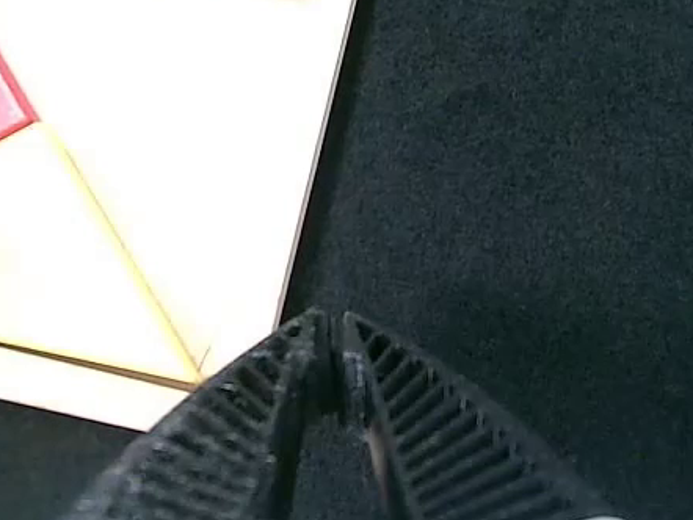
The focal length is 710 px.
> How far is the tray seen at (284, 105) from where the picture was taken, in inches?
6.8in, roughly.
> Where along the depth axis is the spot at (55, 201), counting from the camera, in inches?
Roughly 6.6in.
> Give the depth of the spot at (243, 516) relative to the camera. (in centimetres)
Looks like 8.9cm.
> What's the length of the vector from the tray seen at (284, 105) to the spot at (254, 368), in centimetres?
They're about 7.8cm apart.
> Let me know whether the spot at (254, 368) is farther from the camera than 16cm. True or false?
False.
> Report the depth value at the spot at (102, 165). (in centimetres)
Somewhere near 17.1cm.
